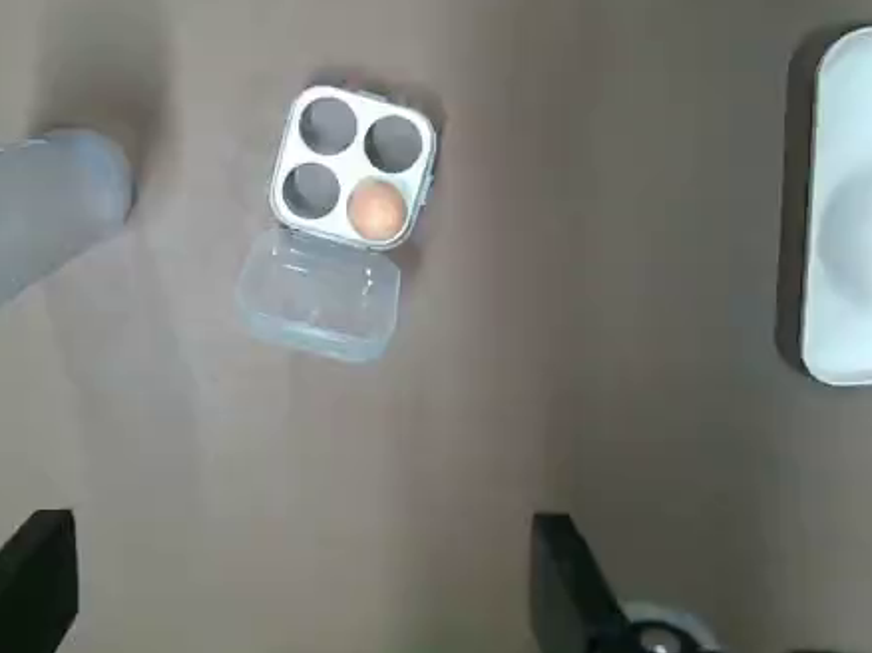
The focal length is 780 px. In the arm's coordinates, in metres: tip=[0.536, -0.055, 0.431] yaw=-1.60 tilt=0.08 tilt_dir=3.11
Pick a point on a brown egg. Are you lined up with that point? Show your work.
Brown egg: at (375, 208)
Spot straight below the gripper: (347, 228)
Error right in the image ≈ 0.020 m
Error up in the image ≈ 0.016 m
Image right, in the arm's axes = (cos(yaw), sin(yaw)) = (cos(-1.60), sin(-1.60)) = (-0.029, -1.000)
Image up, in the arm's axes = (-sin(yaw), cos(yaw)) = (1.000, -0.029)
Move = error right × image right + error up × image up = 0.020 × (-0.029, -1.000) + 0.016 × (1.000, -0.029) = (0.015, -0.020) m
Goal = tip + move = (0.536, -0.055) + (0.015, -0.020) = (0.551, -0.075) m
Length of the move = √(0.015² + (-0.020)²) = 0.025 m
Lined up (within 0.02 m)? 0.025 ≥ 0.02, so no
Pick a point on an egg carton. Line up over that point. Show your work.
Egg carton: at (349, 138)
Spot straight below the gripper: (347, 228)
Error right in the image ≈ 0.002 m
Error up in the image ≈ 0.062 m
Image right, in the arm's axes = (cos(yaw), sin(yaw)) = (cos(-1.60), sin(-1.60)) = (-0.029, -1.000)
Image up, in the arm's axes = (-sin(yaw), cos(yaw)) = (1.000, -0.029)
Move = error right × image right + error up × image up = 0.002 × (-0.029, -1.000) + 0.062 × (1.000, -0.029) = (0.062, -0.004) m
Goal = tip + move = (0.536, -0.055) + (0.062, -0.004) = (0.598, -0.059) m
Length of the move = √(0.062² + (-0.004)²) = 0.062 m
Lined up to begin with (within 0.02 m)? 0.062 ≥ 0.02, so no
